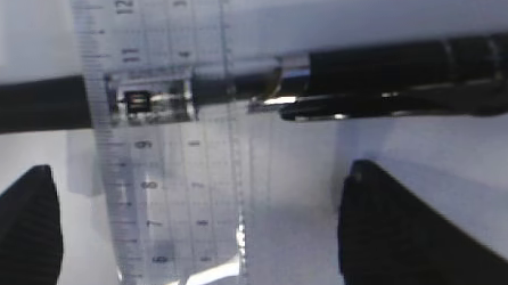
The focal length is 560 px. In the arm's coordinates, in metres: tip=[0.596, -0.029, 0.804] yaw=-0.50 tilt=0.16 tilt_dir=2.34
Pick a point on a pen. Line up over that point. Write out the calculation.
Pen: at (491, 74)
Spot straight below the gripper: (196, 178)
Error right in the picture ~ 0.054 m
Error up in the picture ~ 0.027 m
Picture right, in the arm's axes = (cos(yaw), sin(yaw)) = (cos(-0.50), sin(-0.50)) = (0.878, -0.479)
Picture up, in the arm's axes = (-sin(yaw), cos(yaw)) = (0.479, 0.878)
Move = error right * picture right + error up * picture up = 0.054 * (0.878, -0.479) + 0.027 * (0.479, 0.878) = (0.060, -0.002) m
Target = tip + move = (0.596, -0.029) + (0.060, -0.002) = (0.656, -0.031) m
Distance to move = sqrt(0.060**2 + (-0.002)**2) = 0.060 m
Lined up before moving (within 0.02 m)? 0.060 >= 0.02, so no
